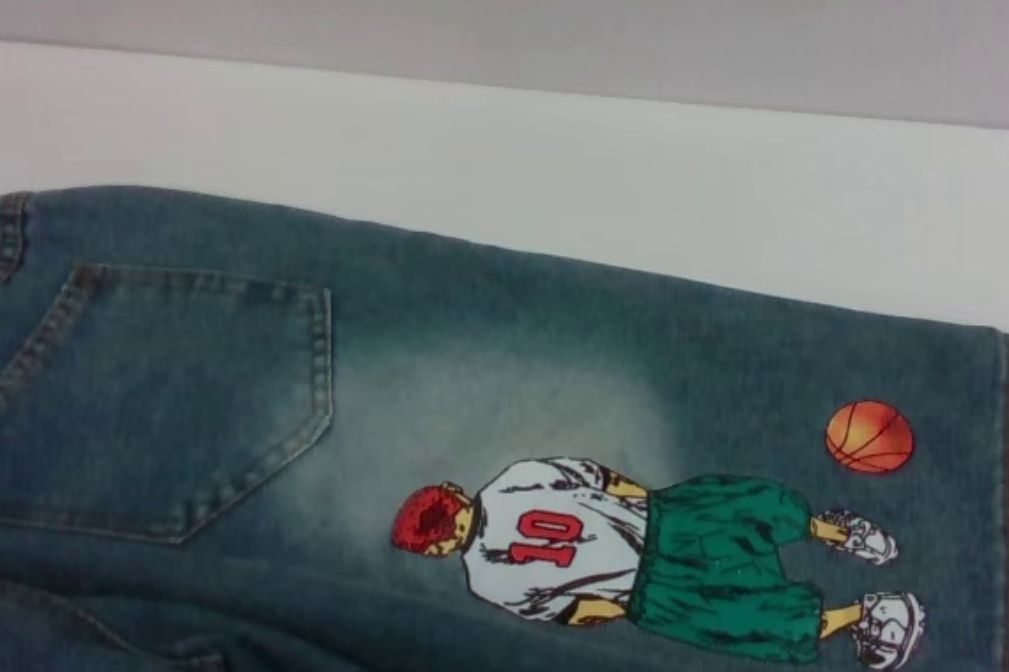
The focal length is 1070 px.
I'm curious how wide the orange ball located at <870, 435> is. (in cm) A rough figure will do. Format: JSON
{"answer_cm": 3}

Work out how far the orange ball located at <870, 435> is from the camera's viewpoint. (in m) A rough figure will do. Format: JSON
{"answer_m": 0.35}

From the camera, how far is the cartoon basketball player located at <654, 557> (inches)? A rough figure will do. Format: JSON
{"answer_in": 13}

